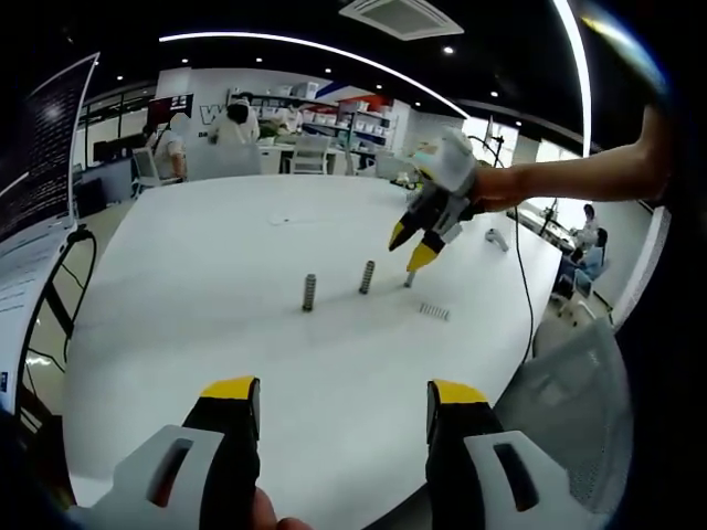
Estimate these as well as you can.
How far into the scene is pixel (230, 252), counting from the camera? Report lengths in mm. Approximately 418 mm.
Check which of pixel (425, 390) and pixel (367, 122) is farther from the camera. Farther: pixel (367, 122)
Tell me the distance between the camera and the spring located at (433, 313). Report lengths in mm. Approximately 377 mm.
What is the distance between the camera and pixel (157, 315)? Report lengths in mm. The depth is 250 mm.
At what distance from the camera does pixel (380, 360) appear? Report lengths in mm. Its depth is about 279 mm.
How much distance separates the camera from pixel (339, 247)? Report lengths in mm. Approximately 509 mm.
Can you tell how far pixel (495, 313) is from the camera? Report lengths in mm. The depth is 408 mm.
